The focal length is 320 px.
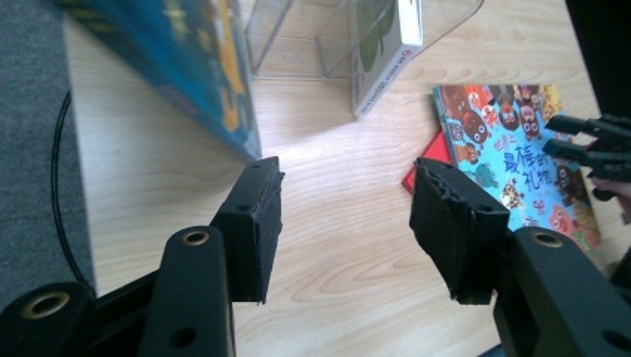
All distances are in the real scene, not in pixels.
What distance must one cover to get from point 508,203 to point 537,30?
1.179 feet

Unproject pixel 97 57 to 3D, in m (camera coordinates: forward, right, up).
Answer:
(0.260, -0.177, 0.099)

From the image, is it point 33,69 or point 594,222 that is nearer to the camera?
point 594,222

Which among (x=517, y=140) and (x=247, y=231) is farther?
(x=517, y=140)

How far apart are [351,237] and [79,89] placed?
0.27 metres

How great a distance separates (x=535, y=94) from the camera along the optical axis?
0.48m

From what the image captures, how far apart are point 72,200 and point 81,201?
1.8 centimetres

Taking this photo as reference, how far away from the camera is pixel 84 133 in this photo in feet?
0.81

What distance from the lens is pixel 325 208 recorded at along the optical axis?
32.1cm

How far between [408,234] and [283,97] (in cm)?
20.0

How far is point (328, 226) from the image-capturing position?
0.32m

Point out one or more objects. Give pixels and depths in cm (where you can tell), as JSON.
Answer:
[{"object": "red book", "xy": [435, 153]}, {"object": "colourful animal book", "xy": [512, 156], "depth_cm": 43.2}, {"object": "clear rack", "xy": [298, 36]}, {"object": "white book", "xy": [383, 51], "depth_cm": 26.4}, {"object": "blue picture book", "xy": [185, 61]}]

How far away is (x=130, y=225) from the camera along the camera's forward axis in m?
0.25

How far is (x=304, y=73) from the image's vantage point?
0.34 metres

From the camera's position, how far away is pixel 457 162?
0.38 meters

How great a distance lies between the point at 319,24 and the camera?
0.856 ft

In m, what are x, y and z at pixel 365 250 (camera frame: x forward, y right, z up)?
(0.332, 0.051, -0.074)

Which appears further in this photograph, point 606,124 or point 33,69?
point 33,69
